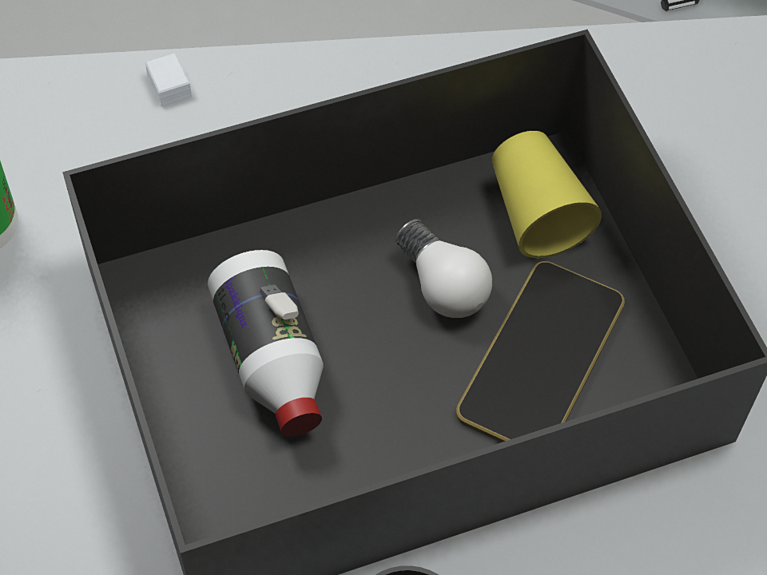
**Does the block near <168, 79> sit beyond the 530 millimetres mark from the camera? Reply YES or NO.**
YES.

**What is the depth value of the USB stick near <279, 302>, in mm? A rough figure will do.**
1075 millimetres.

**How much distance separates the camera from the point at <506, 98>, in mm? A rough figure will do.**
1181 millimetres.

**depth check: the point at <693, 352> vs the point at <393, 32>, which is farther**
The point at <393, 32>.

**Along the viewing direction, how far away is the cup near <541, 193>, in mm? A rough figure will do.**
1136 millimetres.

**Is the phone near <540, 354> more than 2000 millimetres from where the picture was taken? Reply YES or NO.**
NO.

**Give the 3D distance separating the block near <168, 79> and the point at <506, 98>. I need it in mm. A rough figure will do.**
278 millimetres.

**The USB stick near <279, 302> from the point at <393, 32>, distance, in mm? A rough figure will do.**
1276 millimetres.

